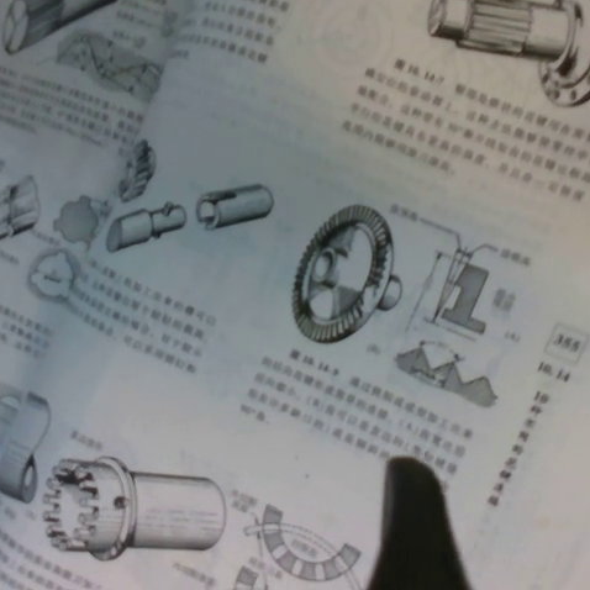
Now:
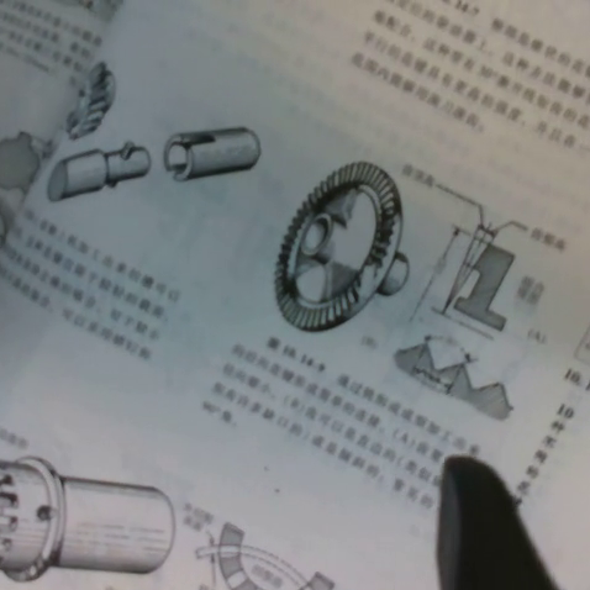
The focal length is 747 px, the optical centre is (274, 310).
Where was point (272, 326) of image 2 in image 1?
[292, 340]
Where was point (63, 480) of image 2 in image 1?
[133, 475]
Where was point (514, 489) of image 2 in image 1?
[499, 463]
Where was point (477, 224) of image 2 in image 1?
[455, 248]
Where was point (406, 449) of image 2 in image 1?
[411, 436]
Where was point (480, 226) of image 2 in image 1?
[458, 250]
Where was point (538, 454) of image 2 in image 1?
[521, 434]
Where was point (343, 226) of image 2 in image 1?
[345, 257]
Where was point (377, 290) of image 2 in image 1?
[377, 306]
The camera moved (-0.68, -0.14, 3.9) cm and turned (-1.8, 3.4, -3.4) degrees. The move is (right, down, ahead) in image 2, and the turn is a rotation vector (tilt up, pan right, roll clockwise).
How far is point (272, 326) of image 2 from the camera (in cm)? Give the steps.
Match in image 1: (292, 340)
Lens distortion: small
With the camera's turn undone = (292, 340) rotated by (1.8, -3.4, 3.4) degrees = (247, 316)
Parallax in x = 247 - 272 = -25 px
Pixels from centre = 247 - 274 = -27 px
Depth = (focal length × move right - pixels from centre × move ahead) / parallax = (747 × (-0.68) - (-27) × 3.9) / (-25) = (-507.96 - (-105.3)) / (-25) = -402.66 / (-25) = 16.1 cm
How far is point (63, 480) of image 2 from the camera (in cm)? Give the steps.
Match in image 1: (133, 475)
Lens distortion: small
With the camera's turn undone = (133, 475) rotated by (1.8, -3.4, 3.4) degrees = (79, 443)
Parallax in y = 443 - 480 = -37 px
Pixels from centre = 443 - 310 = 133 px
Depth = (focal length × move down - pixels from centre × move ahead) / parallax = (747 × (-0.14) - 133 × 3.9) / (-37) = (-104.58 - 518.7) / (-37) = -623.28 / (-37) = 16.8 cm
